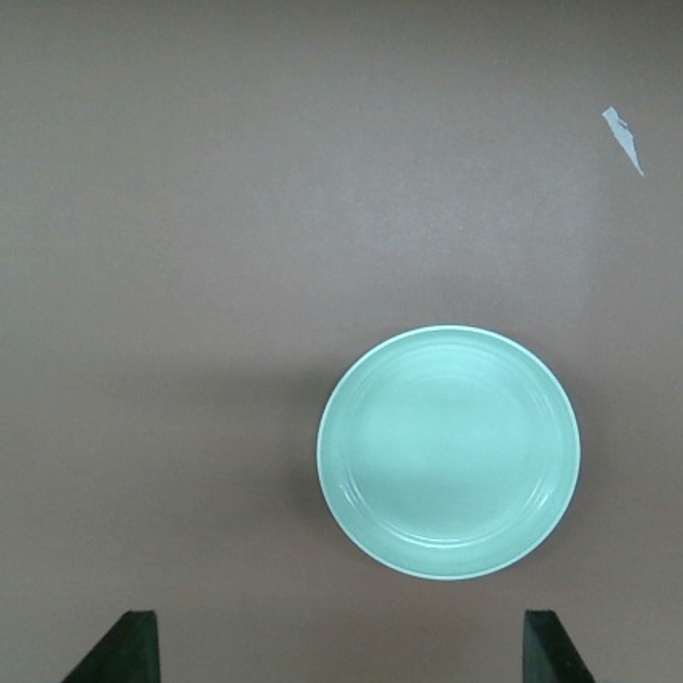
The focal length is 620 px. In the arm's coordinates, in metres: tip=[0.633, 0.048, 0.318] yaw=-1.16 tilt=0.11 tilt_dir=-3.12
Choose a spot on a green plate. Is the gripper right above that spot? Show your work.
Green plate: pixel (449, 439)
Spot straight below the gripper: (385, 392)
Gap right in the image ≈ 0.050 m
Gap up in the image ≈ -0.039 m
Image right, in the arm's axes = (cos(yaw), sin(yaw)) = (cos(-1.16), sin(-1.16)) = (0.399, -0.917)
Image up, in the arm's axes = (-sin(yaw), cos(yaw)) = (0.917, 0.399)
Move = gap right × image right + gap up × image up = 0.050 × (0.399, -0.917) + (-0.039) × (0.917, 0.399) = (-0.016, -0.061) m
New position = tip + move = (0.633, 0.048) + (-0.016, -0.061) = (0.617, -0.013) m
Distance to move = √((-0.016)² + (-0.061)²) = 0.063 m
Lined up (within 0.02 m)? 0.063 ≥ 0.02, so no
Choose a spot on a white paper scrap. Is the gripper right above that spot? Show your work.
White paper scrap: pixel (619, 126)
Spot straight below the gripper: (385, 392)
Gap right in the image ≈ 0.175 m
Gap up in the image ≈ 0.192 m
Image right, in the arm's axes = (cos(yaw), sin(yaw)) = (cos(-1.16), sin(-1.16)) = (0.399, -0.917)
Image up, in the arm's axes = (-sin(yaw), cos(yaw)) = (0.917, 0.399)
Move = gap right × image right + gap up × image up = 0.175 × (0.399, -0.917) + 0.192 × (0.917, 0.399) = (0.246, -0.084) m
New position = tip + move = (0.633, 0.048) + (0.246, -0.084) = (0.879, -0.036) m
Distance to move = √(0.246² + (-0.084)²) = 0.260 m
Lined up (within 0.02 m)? 0.260 ≥ 0.02, so no
